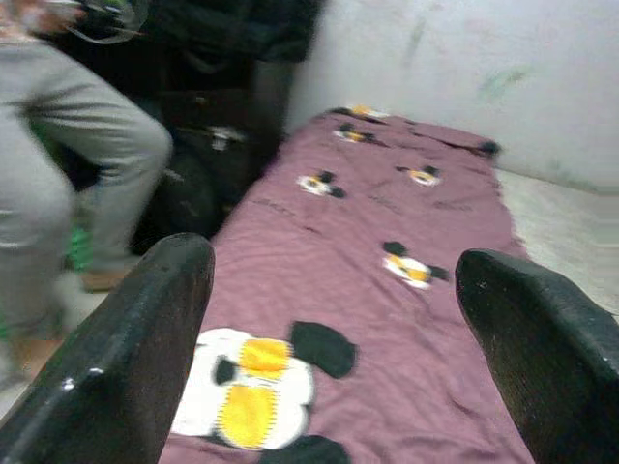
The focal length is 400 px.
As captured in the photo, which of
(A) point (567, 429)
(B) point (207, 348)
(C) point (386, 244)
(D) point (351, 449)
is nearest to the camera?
(A) point (567, 429)

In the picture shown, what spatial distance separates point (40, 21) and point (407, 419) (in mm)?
1097

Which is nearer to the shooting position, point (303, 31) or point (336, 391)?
point (336, 391)

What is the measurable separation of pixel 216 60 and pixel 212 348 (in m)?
0.875

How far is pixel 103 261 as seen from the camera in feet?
3.504

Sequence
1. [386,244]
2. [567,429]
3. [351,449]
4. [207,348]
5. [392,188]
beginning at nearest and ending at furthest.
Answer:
1. [567,429]
2. [351,449]
3. [207,348]
4. [386,244]
5. [392,188]

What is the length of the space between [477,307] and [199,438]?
1.348 feet

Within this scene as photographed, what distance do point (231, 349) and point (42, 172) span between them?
1.640ft

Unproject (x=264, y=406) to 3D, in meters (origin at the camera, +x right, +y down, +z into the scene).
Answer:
(-0.053, 0.207, 0.462)

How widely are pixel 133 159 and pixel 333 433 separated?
0.824 meters

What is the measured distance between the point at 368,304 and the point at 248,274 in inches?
8.09

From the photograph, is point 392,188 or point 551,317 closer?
point 551,317

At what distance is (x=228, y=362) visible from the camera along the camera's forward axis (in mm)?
507

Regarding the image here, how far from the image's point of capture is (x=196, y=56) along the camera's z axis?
1116mm

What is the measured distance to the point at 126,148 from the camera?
0.974m

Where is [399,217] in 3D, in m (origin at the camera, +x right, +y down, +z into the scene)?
(0.209, -0.030, 0.921)

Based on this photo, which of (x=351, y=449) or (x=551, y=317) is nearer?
(x=551, y=317)

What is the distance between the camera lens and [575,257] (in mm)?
946

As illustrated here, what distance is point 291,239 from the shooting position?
0.777 metres

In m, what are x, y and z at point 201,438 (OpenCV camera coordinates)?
(-0.114, 0.220, 0.416)

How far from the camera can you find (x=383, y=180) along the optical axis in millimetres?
1075

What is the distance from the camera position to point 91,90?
3.040 ft

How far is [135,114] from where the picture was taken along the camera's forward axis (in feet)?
3.195
